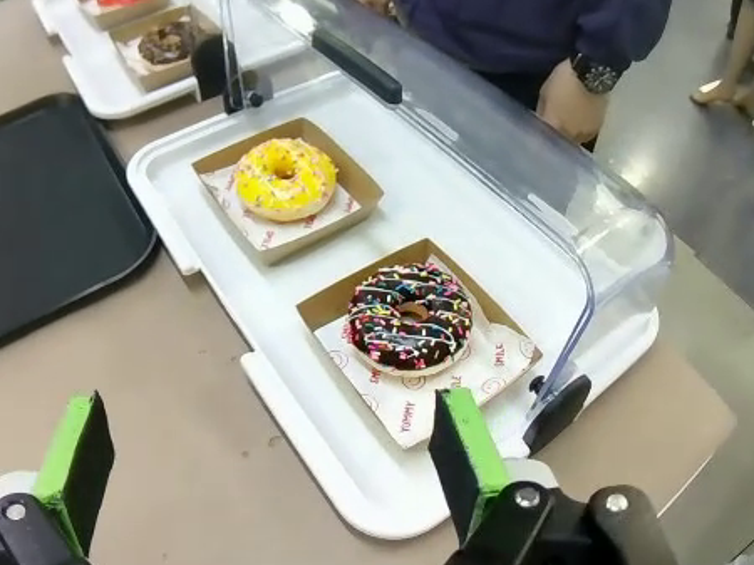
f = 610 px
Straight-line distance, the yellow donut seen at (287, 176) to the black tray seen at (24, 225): 27.8 centimetres.
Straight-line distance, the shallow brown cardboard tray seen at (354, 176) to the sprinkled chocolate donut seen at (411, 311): 15.4 centimetres.
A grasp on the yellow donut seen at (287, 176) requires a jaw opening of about 9.0 centimetres.
